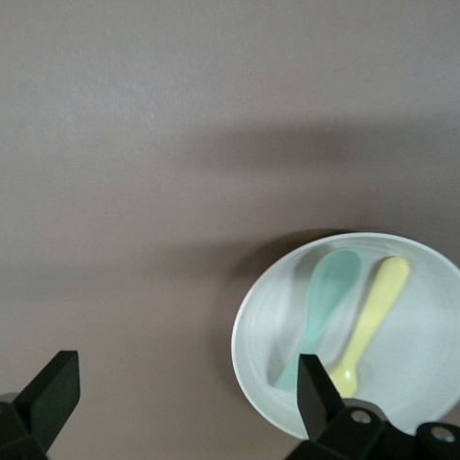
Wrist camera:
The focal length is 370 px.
* **tool-frame planar fingertip move to the spoon near (394, 270):** Right 6.1 inches, then up 0.8 inches.
* **fingertip plane to the spoon near (394, 270):** 5.2 inches.
